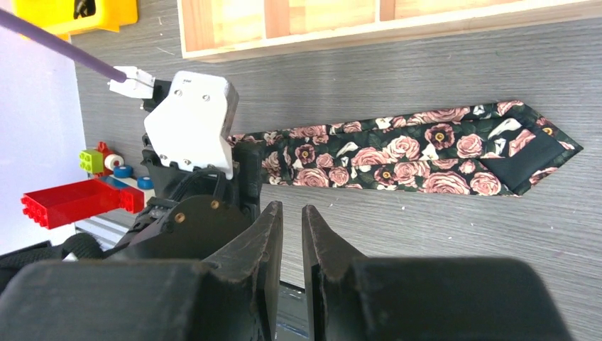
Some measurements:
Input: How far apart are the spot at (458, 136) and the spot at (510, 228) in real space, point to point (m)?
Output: approx 0.090 meters
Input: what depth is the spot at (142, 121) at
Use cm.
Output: The depth is 48.0 centimeters.
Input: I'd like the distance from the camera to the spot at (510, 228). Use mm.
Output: Its depth is about 260 millimeters.
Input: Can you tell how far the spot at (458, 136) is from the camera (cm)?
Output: Approximately 26.1 centimeters.
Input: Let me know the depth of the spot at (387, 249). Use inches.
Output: Looks like 12.6 inches.
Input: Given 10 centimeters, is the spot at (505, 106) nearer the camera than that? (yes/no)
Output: no
